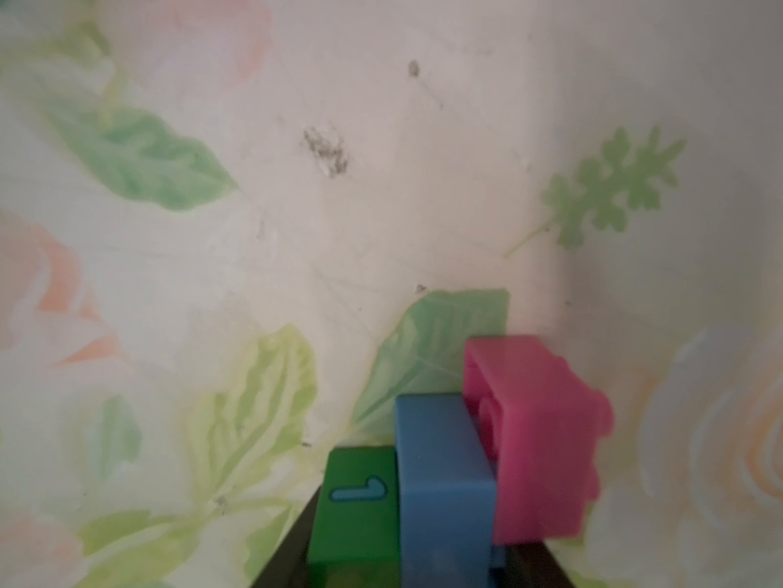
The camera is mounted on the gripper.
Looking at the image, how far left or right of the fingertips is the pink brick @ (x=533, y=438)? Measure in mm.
right by 24 millimeters
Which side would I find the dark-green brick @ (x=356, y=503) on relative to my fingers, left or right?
left
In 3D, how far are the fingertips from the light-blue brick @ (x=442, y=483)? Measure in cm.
3.5 centimeters
